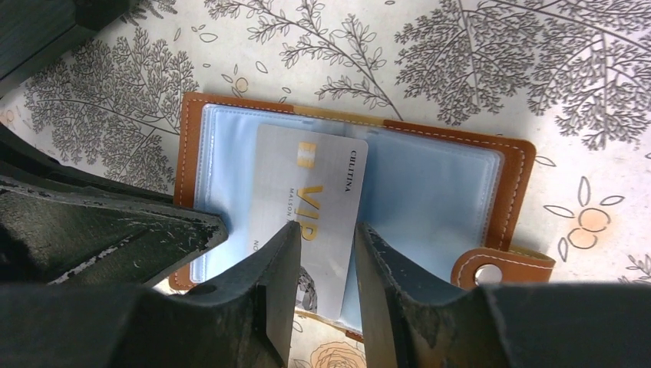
1. Guess how far point (256, 18) is from the lens. Report lengths in cm. No need to be exact.
16
2. point (394, 225) or point (77, 115) nearer to camera
point (394, 225)
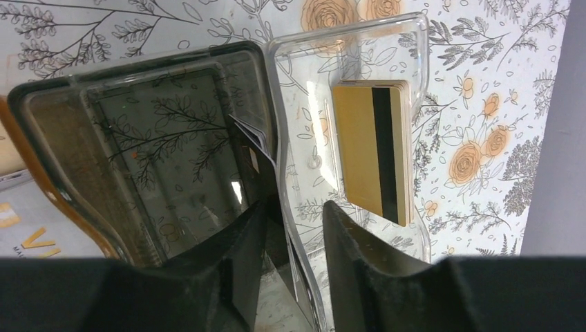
3. Guess how far point (83, 189) is from the lens. Report lengths in cm. No need to be exact.
16
4. point (341, 315) or point (31, 40) nearer to camera
point (341, 315)
